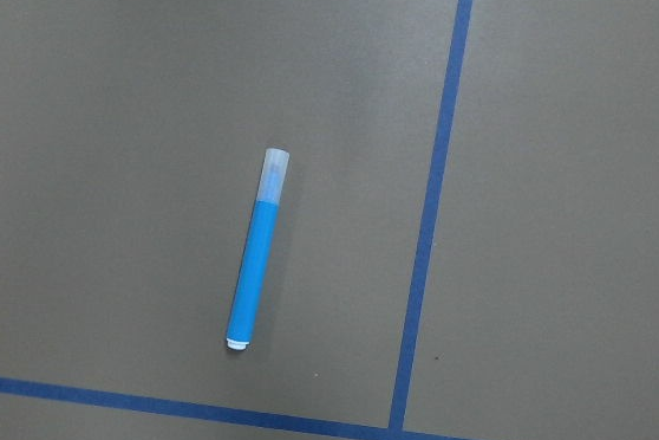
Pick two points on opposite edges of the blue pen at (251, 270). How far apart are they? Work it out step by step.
Real size ~ 13.3 cm
Edge pixels: (235, 349), (278, 149)
Size in the image = sqrt((278 - 235)**2 + (349 - 149)**2) = 205 px
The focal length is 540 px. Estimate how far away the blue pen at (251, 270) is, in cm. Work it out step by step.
Depth = focal length * real size / size in the image = 540 * 13.3 / 205 = 35.0 cm
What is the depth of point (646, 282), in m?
0.381
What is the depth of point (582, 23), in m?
0.379
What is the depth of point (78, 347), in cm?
36.1
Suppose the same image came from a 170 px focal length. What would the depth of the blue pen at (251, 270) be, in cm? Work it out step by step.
Depth = focal length * real size / size in the image = 170 * 13.3 / 205 = 11.0 cm
